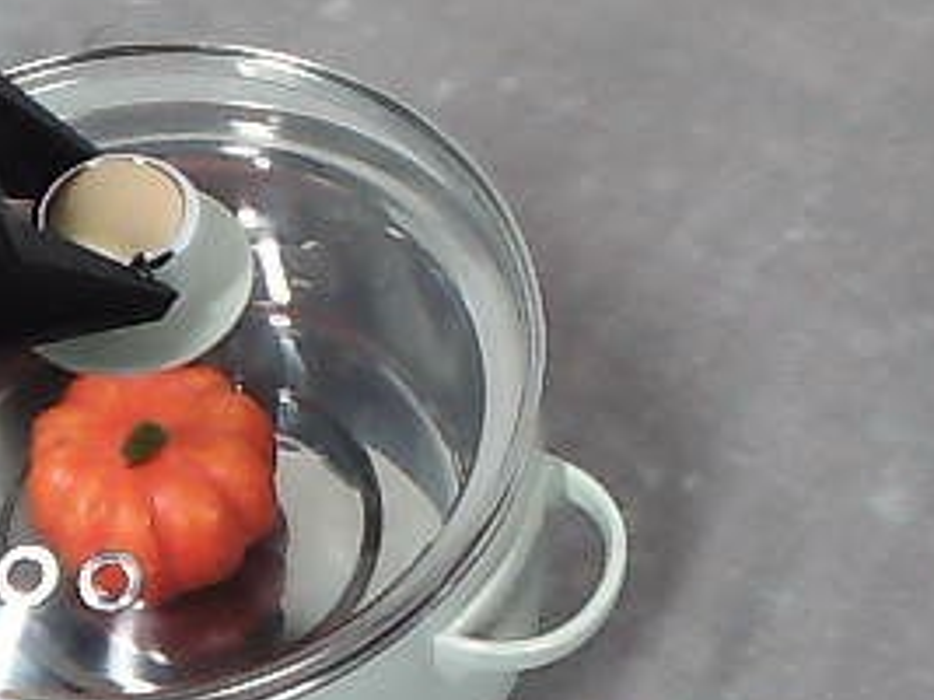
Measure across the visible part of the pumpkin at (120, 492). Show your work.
Real size ≈ 7.9 cm
Edge pixels: (22, 503), (273, 475)
Apparent size = √((273 - 22)² + (503 - 475)²) = 253 px
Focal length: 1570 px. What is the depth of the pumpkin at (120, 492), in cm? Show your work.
Distance = focal length · real size / apparent size = 1570 · 7.9 / 253 = 49.0 cm
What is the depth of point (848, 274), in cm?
67.4
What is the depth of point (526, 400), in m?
0.468
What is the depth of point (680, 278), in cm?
67.4
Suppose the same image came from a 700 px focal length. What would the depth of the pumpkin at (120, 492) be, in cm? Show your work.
Distance = focal length · real size / apparent size = 700 · 7.9 / 253 = 21.9 cm
